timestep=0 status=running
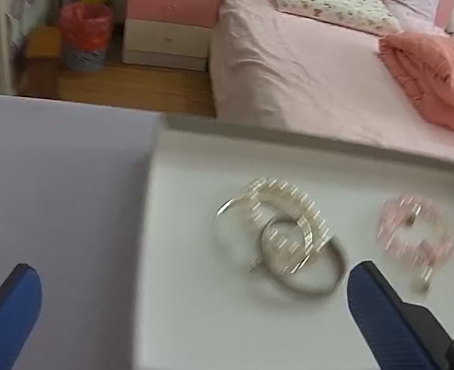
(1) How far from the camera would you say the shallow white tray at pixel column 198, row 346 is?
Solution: The depth is 0.21 m.
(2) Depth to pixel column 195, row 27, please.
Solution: Its depth is about 1.78 m.
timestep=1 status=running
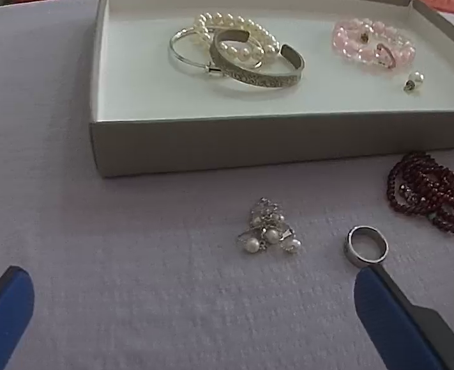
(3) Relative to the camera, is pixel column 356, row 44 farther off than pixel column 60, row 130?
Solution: yes
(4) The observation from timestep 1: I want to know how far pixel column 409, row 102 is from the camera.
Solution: It's about 0.27 m away.
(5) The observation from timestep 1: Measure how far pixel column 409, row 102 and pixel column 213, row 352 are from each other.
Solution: 0.23 m or so.
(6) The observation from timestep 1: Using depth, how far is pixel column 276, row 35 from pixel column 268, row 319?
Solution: Around 0.24 m.
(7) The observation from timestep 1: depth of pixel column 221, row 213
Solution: Roughly 0.18 m.
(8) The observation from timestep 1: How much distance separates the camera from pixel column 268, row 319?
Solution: It's about 0.15 m away.
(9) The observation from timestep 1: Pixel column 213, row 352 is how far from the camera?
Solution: 0.14 m from the camera.
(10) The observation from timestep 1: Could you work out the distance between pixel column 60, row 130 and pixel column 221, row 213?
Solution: That's roughly 0.11 m.
